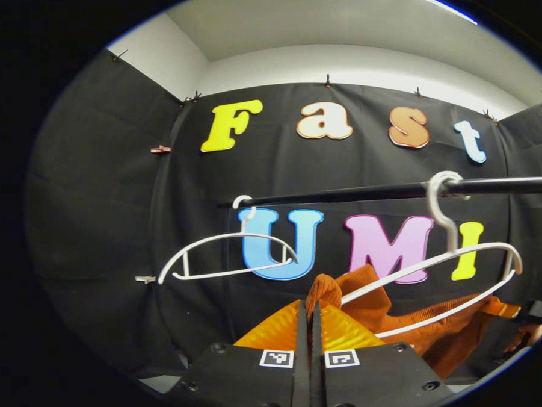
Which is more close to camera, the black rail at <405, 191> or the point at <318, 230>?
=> black rail at <405, 191>
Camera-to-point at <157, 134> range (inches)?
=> 33.4
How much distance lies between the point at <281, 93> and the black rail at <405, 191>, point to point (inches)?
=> 36.2
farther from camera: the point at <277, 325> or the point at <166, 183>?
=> point at <166, 183>
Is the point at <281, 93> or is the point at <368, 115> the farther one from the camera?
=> point at <281, 93>
